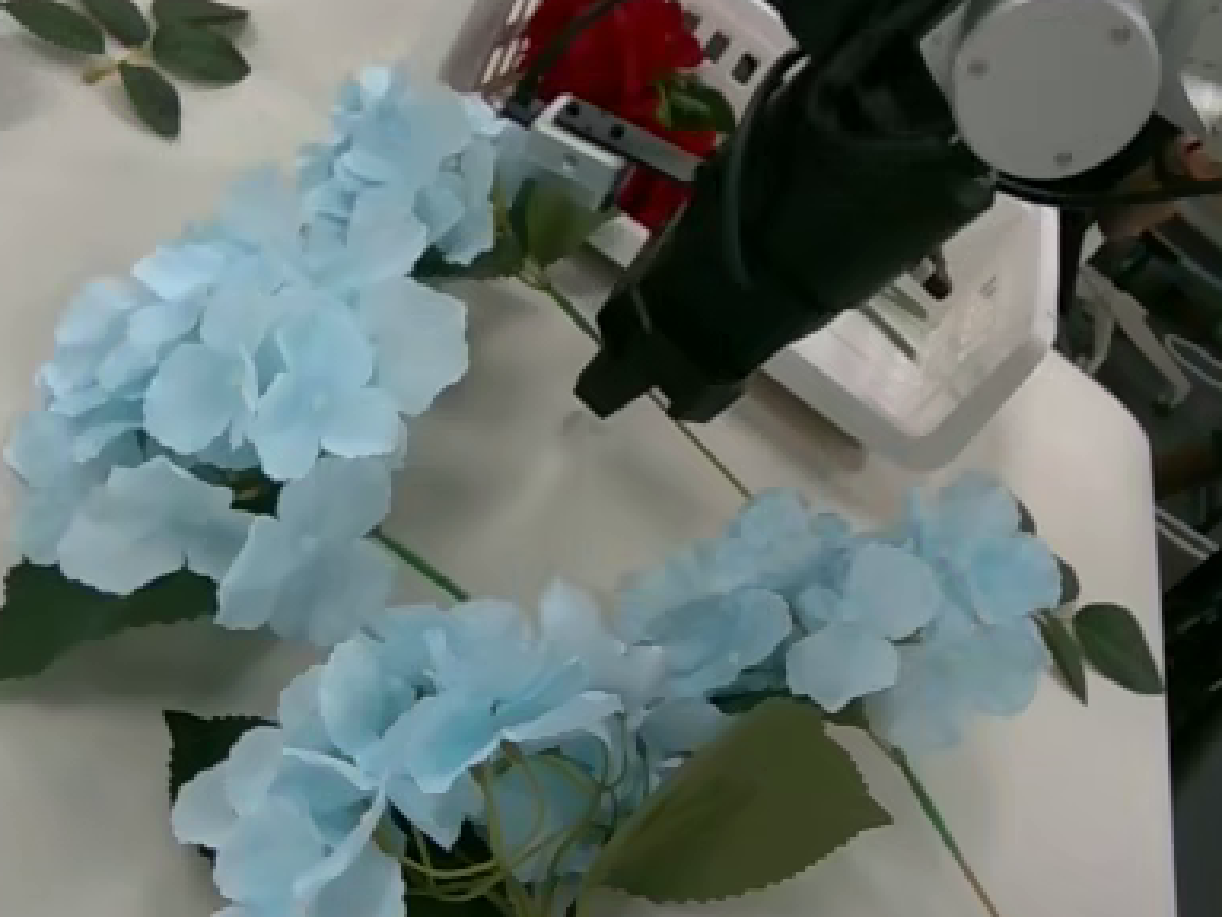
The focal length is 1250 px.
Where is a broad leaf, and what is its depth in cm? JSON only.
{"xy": [778, 788], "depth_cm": 38.8}
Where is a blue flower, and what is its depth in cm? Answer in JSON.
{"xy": [313, 568], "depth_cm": 35.9}
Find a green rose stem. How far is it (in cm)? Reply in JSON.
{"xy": [555, 297], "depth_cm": 64.6}
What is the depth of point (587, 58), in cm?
68.9
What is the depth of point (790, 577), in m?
0.45
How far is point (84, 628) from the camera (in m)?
0.34
